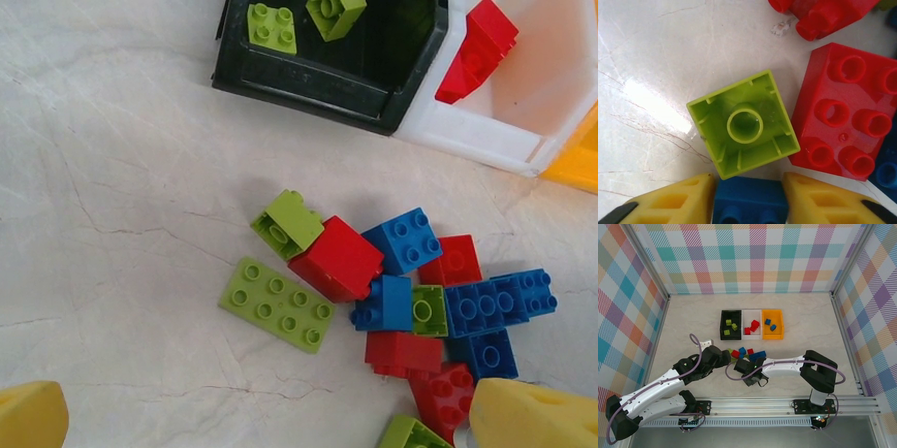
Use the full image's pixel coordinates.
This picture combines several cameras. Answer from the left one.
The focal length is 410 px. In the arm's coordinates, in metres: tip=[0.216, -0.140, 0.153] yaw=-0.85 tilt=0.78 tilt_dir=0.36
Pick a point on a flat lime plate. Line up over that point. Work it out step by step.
Flat lime plate: pixel (276, 304)
Going straight down, the gripper lands at: (181, 378)
Error right in the image ~ 0.050 m
Error up in the image ~ 0.040 m
Image right, in the arm's axes = (cos(yaw), sin(yaw)) = (cos(-0.85), sin(-0.85)) = (0.660, -0.751)
Image up, in the arm's axes = (-sin(yaw), cos(yaw)) = (0.751, 0.660)
Move = error right * image right + error up * image up = 0.050 * (0.660, -0.751) + 0.040 * (0.751, 0.660) = (0.063, -0.011) m
Goal = tip + move = (0.216, -0.140) + (0.063, -0.011) = (0.279, -0.151) m
Distance to move = sqrt(0.063**2 + (-0.011)**2) = 0.064 m
Lined up already (within 0.02 m)? 0.064 >= 0.02, so no
